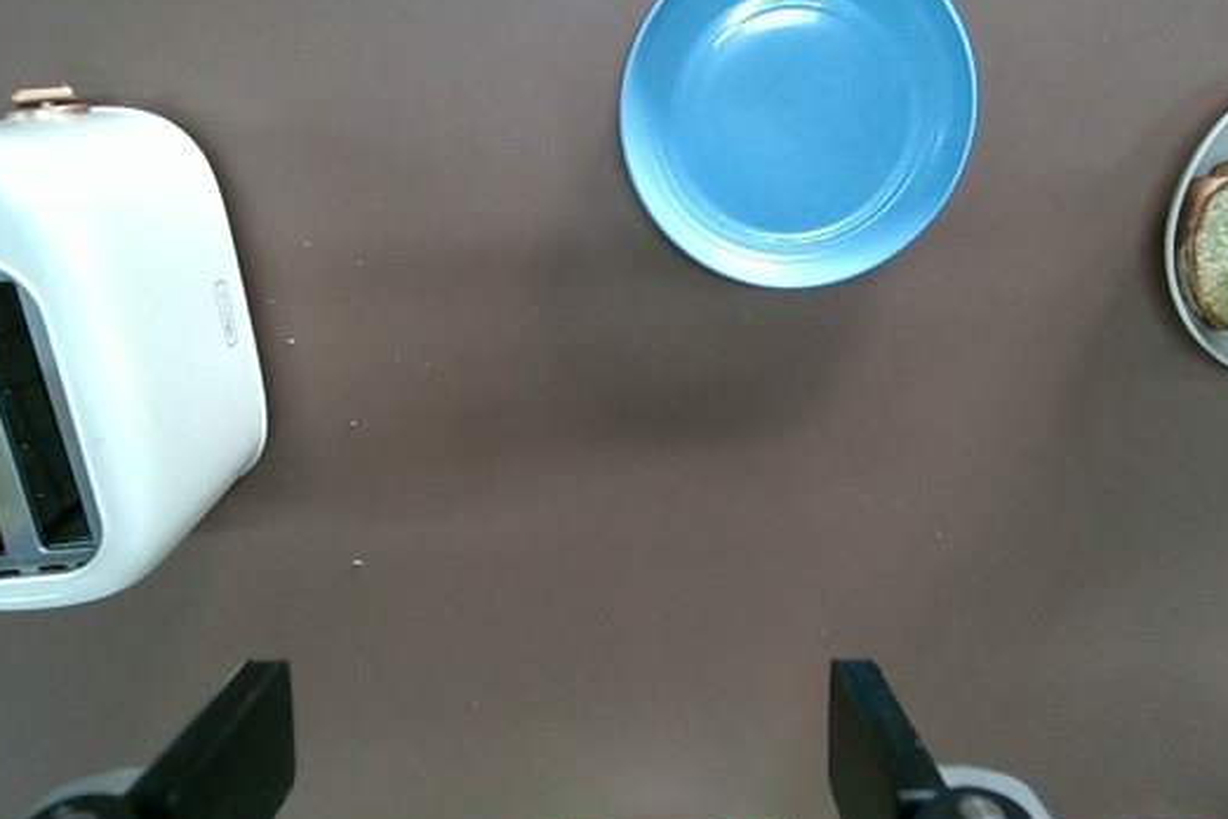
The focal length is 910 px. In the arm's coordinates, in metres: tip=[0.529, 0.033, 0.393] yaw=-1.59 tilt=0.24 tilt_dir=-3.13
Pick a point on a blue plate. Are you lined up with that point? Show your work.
Blue plate: pixel (798, 76)
Spot straight below the gripper: (597, 222)
Error right in the picture ≈ 0.116 m
Error up in the picture ≈ 0.081 m
Picture right, in the arm's axes = (cos(yaw), sin(yaw)) = (cos(-1.59), sin(-1.59)) = (-0.019, -1.000)
Picture up, in the arm's axes = (-sin(yaw), cos(yaw)) = (1.000, -0.019)
Move = error right · picture right + error up · picture up = 0.116 · (-0.019, -1.000) + 0.081 · (1.000, -0.019) = (0.079, -0.118) m
Target = tip + move = (0.529, 0.033) + (0.079, -0.118) = (0.608, -0.085) m
Distance to move = √(0.079² + (-0.118)²) = 0.142 m
Lined up (within 0.02 m)? 0.142 ≥ 0.02, so no
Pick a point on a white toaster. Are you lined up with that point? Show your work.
White toaster: pixel (57, 236)
Spot straight below the gripper: (597, 222)
Error right in the picture ≈ -0.226 m
Error up in the picture ≈ 0.032 m
Picture right, in the arm's axes = (cos(yaw), sin(yaw)) = (cos(-1.59), sin(-1.59)) = (-0.019, -1.000)
Picture up, in the arm's axes = (-sin(yaw), cos(yaw)) = (1.000, -0.019)
Move = error right · picture right + error up · picture up = -0.226 · (-0.019, -1.000) + 0.032 · (1.000, -0.019) = (0.036, 0.225) m
Target = tip + move = (0.529, 0.033) + (0.036, 0.225) = (0.565, 0.258) m
Distance to move = √(0.036² + 0.225²) = 0.228 m
Lined up (within 0.02 m)? 0.228 ≥ 0.02, so no
